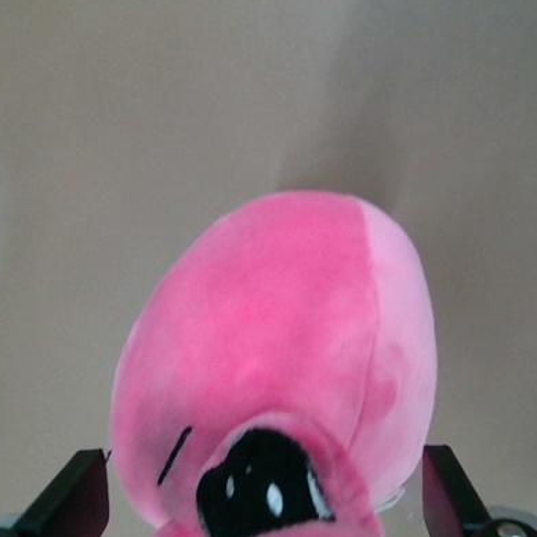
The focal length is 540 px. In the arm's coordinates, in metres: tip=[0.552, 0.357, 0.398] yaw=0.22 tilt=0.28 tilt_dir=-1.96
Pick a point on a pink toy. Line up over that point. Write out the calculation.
Pink toy: pixel (274, 395)
Where the gripper would land: (264, 454)
Gap right in the picture ≈ -0.002 m
Gap up in the picture ≈ 0.006 m
Picture right, in the arm's axes = (cos(yaw), sin(yaw)) = (cos(0.22), sin(0.22)) = (0.976, 0.218)
Picture up, in the arm's axes = (-sin(yaw), cos(yaw)) = (-0.218, 0.976)
Move = gap right × picture right + gap up × picture up = -0.002 × (0.976, 0.218) + 0.006 × (-0.218, 0.976) = (-0.003, 0.005) m
New position = tip + move = (0.552, 0.357) + (-0.003, 0.005) = (0.549, 0.362) m
Length of the move = √((-0.003)² + 0.005²) = 0.006 m
Lined up before moving (within 0.02 m)? 0.006 < 0.02, so yes
